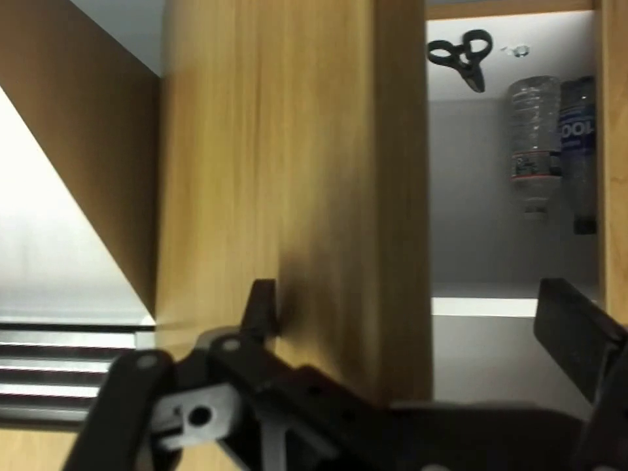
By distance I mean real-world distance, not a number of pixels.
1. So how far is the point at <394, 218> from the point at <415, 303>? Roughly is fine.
20mm
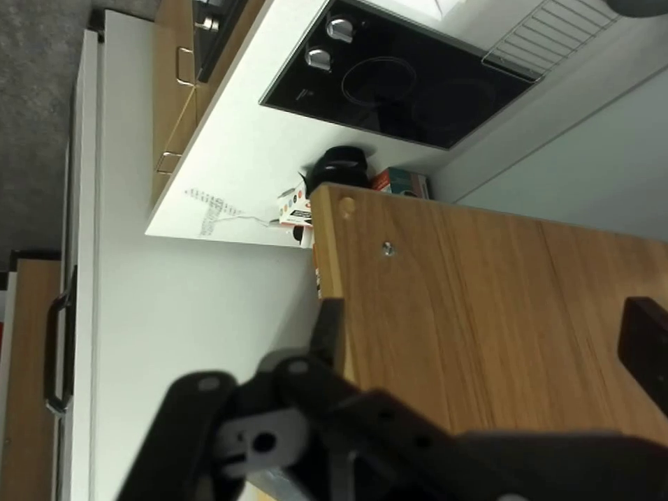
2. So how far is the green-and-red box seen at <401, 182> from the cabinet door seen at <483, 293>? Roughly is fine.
999mm
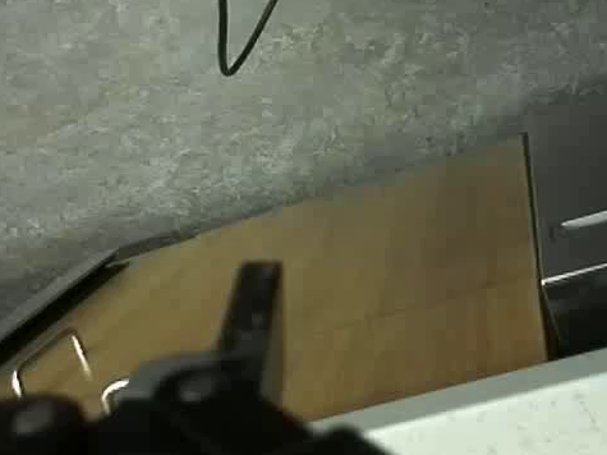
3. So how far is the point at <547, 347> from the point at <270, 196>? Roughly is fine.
897mm
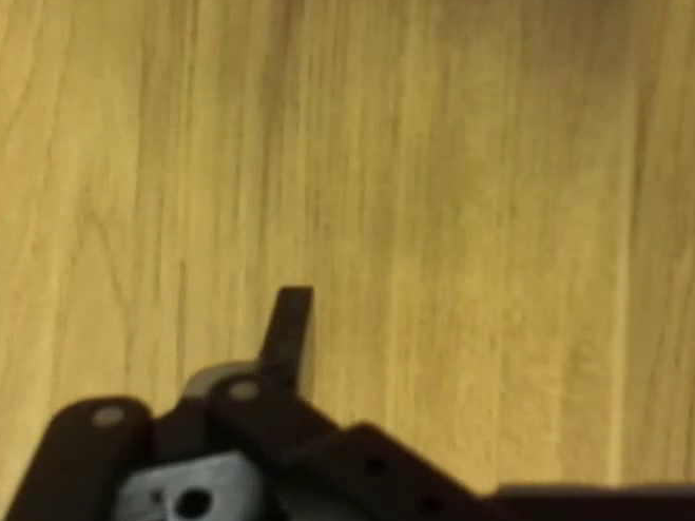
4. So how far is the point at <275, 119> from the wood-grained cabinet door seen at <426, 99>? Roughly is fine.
53mm
